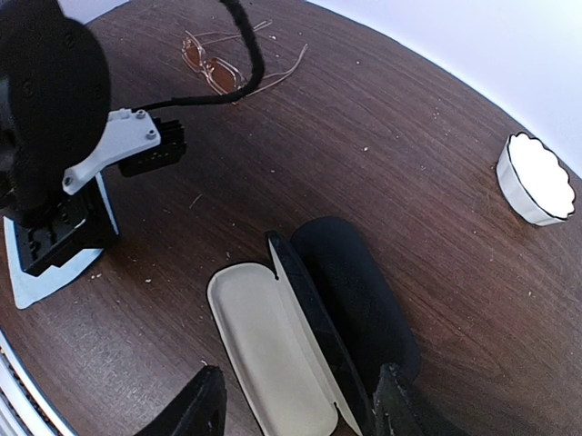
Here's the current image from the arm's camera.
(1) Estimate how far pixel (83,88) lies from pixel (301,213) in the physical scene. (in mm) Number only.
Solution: 226
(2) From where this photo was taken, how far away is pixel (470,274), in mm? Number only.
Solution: 288
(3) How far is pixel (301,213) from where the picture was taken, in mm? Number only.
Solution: 295
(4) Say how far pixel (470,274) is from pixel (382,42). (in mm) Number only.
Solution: 418
